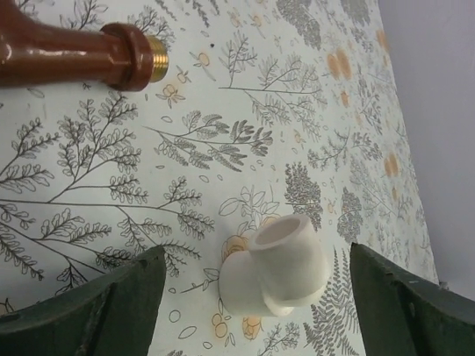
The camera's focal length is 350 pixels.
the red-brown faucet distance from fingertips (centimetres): 11
